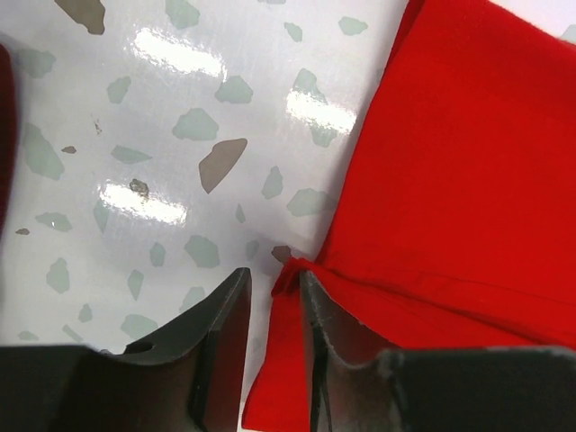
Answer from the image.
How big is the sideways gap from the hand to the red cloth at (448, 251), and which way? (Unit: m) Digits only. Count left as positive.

-0.084

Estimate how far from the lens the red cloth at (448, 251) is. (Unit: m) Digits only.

0.171

